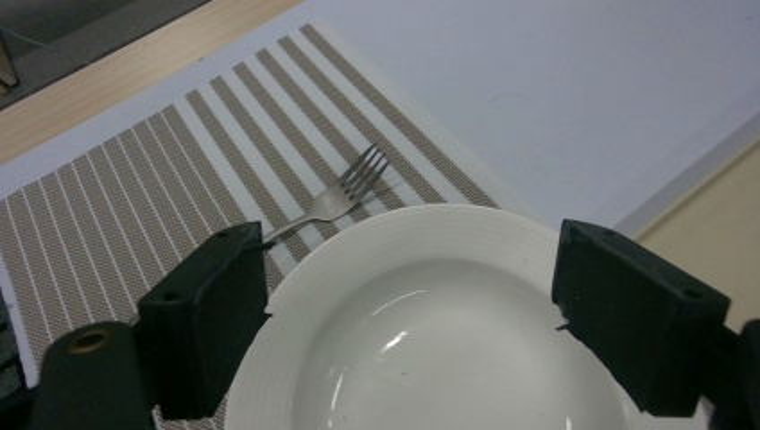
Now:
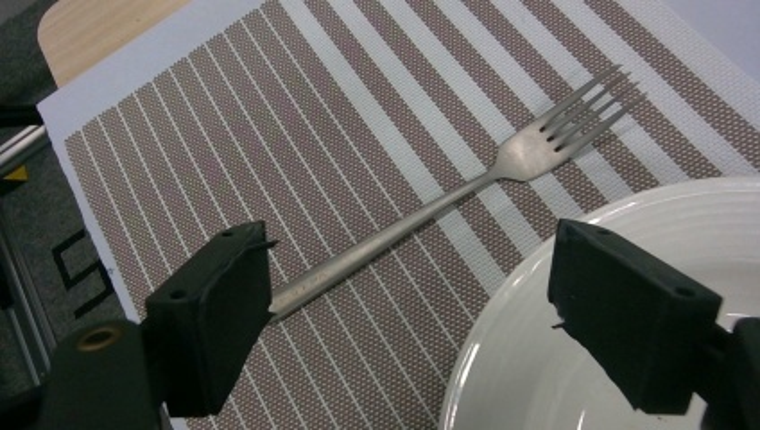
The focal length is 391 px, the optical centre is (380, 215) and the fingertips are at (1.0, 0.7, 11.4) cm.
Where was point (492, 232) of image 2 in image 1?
[305, 257]
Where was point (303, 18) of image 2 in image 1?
[191, 119]
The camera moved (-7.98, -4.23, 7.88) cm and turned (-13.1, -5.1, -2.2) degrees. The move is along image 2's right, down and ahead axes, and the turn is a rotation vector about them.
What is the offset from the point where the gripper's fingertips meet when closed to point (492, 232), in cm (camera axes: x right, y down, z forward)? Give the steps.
In image 1: (305, 257)
Lens distortion: small
Without the rotation = (305, 257) rotated by (13.1, 5.1, 2.2) degrees = (341, 165)
Disparity in x = 341 - 492 = -151 px
Pixels from centre = 341 - 380 = -39 px
Depth = (focal length · move right - pixels from centre · move ahead) / disparity = (391 · (-7.98) - (-39) · 7.88) / (-151) = (-3120.18 - (-307.32)) / (-151) = -2812.86 / (-151) = 18.6 cm
Right of the camera = (x - centre x) · depth / focal length = (492 - 380) · 18.6 / 391 = 5.3 cm
Down from the camera = (y - centre y) · depth / focal length = (232 - 215) · 18.6 / 391 = 0.8 cm
Offset = (right, down, depth) - fingertips = (5.3, 0.8, 18.6) - (1.0, 0.7, 11.4) = (4.3, 0.1, 7.2) cm
Would closing now pinch that exact spot? no
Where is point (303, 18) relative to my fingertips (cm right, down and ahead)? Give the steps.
In image 1: (191, 119)
Lens distortion: small
Without the rotation = (191, 119) rotated by (13.1, 5.1, 2.2) degrees = (224, 16)
Disparity in x = 224 - 303 = -79 px
Pixels from centre = 224 - 380 = -156 px
Depth = (focal length · move right - pixels from centre · move ahead) / disparity = (391 · (-7.98) - (-156) · 7.88) / (-79) = (-3120.18 - (-1229.28)) / (-79) = -1890.9 / (-79) = 23.9 cm
Right of the camera = (x - centre x) · depth / focal length = (303 - 380) · 23.9 / 391 = -4.7 cm
Down from the camera = (y - centre y) · depth / focal length = (18 - 215) · 23.9 / 391 = -12.0 cm
Offset = (right, down, depth) - fingertips = (-4.7, -12.0, 23.9) - (1.0, 0.7, 11.4) = (-5.7, -12.7, 12.5) cm
Would closing now pinch that exact spot? no
